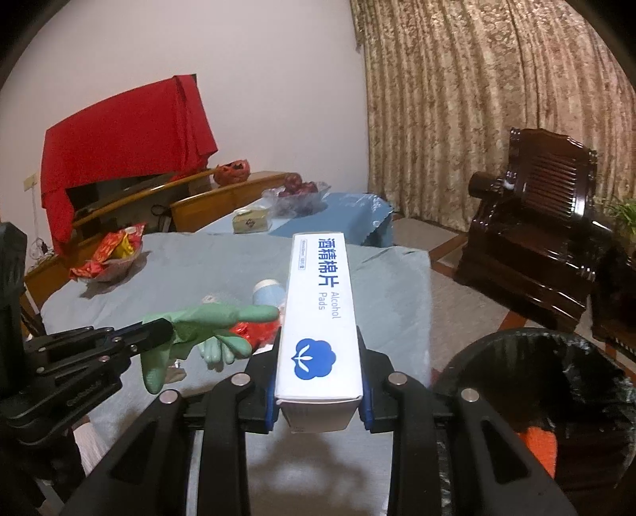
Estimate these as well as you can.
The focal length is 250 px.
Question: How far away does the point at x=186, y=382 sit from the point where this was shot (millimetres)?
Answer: 273 mm.

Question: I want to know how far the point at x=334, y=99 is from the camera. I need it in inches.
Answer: 76.4 in.

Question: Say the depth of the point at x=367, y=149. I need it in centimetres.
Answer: 240.8 cm.

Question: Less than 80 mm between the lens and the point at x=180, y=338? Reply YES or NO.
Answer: NO.

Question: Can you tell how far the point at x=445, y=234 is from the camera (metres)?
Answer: 1.871 m.

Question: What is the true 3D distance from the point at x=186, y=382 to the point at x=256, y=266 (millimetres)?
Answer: 318 mm.

